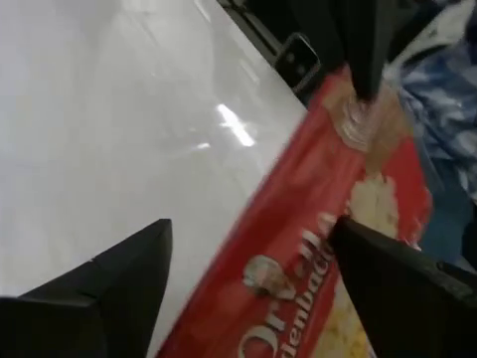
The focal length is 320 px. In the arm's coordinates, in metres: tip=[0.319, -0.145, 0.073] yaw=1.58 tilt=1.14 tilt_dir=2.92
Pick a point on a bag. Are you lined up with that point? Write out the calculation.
Bag: at (322, 248)
Going straight down, the gripper lands at: (255, 238)
Error right in the picture ≈ 0.015 m
Error up in the picture ≈ -0.008 m
Picture right, in the arm's axes = (cos(yaw), sin(yaw)) = (cos(1.58), sin(1.58)) = (-0.009, 1.000)
Picture up, in the arm's axes = (-sin(yaw), cos(yaw)) = (-1.000, -0.009)
Move = error right × picture right + error up × picture up = 0.015 × (-0.009, 1.000) + (-0.008) × (-1.000, -0.009) = (0.008, 0.015) m
New position = tip + move = (0.319, -0.145) + (0.008, 0.015) = (0.327, -0.130) m
Distance to move = √(0.008² + 0.015²) = 0.017 m
Lined up (within 0.02 m)? 0.017 < 0.02, so yes
